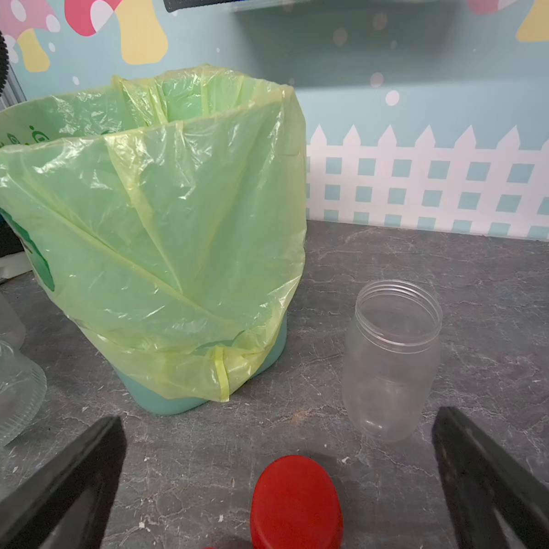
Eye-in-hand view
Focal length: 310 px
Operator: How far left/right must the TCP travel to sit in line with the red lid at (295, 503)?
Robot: 0.7 inches to the right.
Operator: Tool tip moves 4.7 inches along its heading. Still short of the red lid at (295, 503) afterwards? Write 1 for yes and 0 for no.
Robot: 0
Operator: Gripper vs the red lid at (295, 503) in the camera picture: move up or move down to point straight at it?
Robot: Down.
